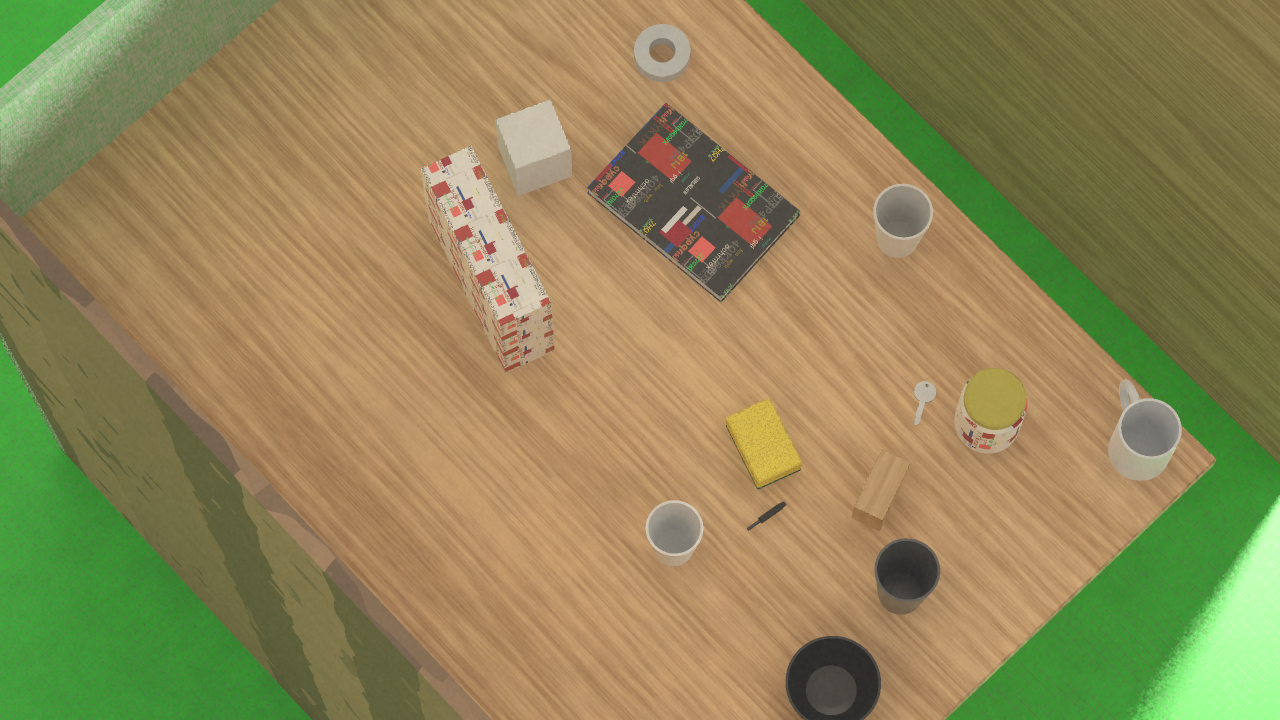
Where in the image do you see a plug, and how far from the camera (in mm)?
[768,514], 4101 mm

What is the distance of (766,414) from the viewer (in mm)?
4112

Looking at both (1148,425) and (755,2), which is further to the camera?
(755,2)

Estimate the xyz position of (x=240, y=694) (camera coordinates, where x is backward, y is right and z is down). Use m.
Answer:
(-4.878, -0.547, 0.458)

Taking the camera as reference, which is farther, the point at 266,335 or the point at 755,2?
the point at 755,2

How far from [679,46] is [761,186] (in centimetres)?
20.3

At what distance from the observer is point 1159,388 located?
501.4 centimetres

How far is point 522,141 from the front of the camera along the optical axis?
4148mm

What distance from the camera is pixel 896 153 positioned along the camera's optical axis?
4243 millimetres

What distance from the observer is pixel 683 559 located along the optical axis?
4.049m

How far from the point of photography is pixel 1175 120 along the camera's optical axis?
14.461 feet

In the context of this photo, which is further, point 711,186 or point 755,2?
point 755,2

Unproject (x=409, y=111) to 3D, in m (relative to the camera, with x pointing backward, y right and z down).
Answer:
(-4.258, -0.275, -0.297)

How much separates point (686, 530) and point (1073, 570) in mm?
447

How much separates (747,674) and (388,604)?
16.45 inches

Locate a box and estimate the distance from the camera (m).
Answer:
(488,259), 4.014 m

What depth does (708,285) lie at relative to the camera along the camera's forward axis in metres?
4.173

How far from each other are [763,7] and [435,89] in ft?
3.384

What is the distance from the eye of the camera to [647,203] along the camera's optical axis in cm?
420.3
